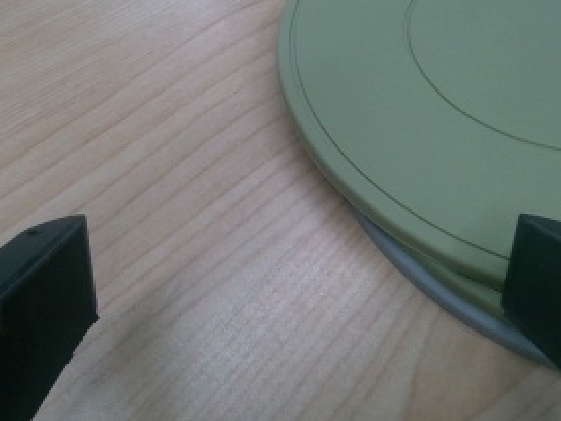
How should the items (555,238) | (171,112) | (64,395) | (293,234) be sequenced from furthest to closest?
(171,112), (293,234), (64,395), (555,238)

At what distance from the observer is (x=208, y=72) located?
150 mm

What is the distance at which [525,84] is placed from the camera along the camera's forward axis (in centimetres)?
11.5

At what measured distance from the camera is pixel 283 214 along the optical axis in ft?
0.405

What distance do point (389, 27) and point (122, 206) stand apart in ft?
0.305

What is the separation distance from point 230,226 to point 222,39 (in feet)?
0.250

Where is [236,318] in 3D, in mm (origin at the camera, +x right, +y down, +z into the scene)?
(-11, 27, 109)

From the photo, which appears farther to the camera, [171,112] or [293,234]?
[171,112]

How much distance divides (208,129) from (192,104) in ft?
0.040

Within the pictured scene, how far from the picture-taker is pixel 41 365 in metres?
0.068

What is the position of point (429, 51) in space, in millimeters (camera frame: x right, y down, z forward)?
(40, -43, 123)

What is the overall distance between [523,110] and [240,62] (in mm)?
88

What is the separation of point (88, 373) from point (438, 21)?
0.134 metres

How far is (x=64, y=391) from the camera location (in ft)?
0.330

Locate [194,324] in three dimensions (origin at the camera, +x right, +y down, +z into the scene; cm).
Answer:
(-2.2, 2.8, 10.9)

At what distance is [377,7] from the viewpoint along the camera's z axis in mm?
136

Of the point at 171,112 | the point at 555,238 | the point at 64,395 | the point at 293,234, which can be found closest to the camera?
the point at 555,238

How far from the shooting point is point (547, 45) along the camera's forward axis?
4.87 inches

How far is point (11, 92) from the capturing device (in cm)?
14.7

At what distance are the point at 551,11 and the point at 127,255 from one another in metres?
0.140

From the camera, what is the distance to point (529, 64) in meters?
0.120

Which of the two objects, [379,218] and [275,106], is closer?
[379,218]
